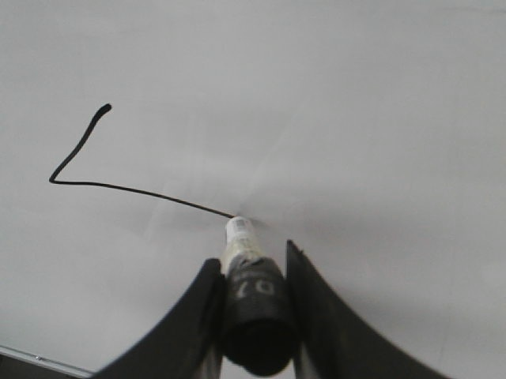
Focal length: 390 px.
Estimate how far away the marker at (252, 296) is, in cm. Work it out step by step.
Real size ≈ 1.7 cm
Edges: (225, 296), (288, 296)
Size in pixels = 288 - 225 = 63 px
Depth = focal length × real size / size in pixels = 390 × 1.7 / 63 = 10.5 cm
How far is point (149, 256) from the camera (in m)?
0.29
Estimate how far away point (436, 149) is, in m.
0.24
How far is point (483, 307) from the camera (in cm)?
24.6
